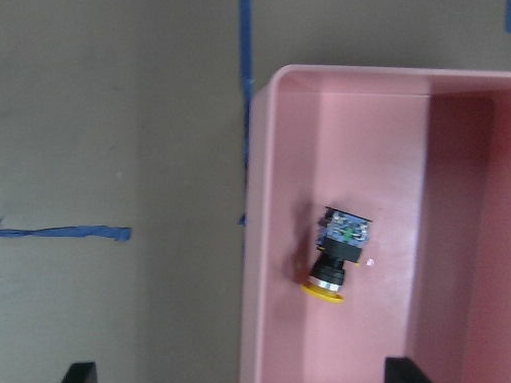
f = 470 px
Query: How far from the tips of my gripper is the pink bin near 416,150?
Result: About 327mm
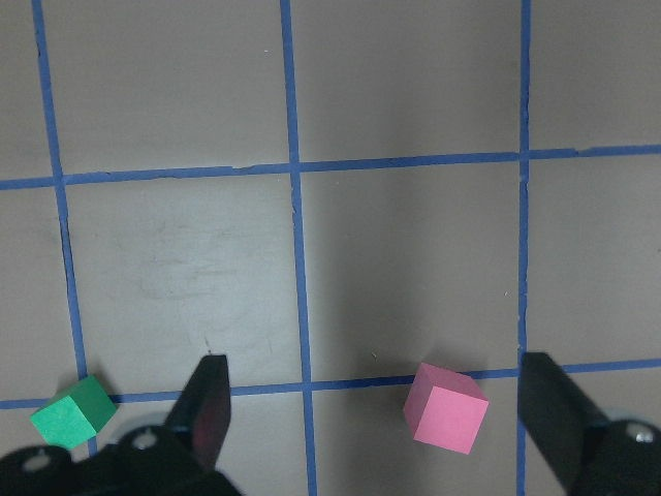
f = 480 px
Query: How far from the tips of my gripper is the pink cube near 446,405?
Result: About 353mm
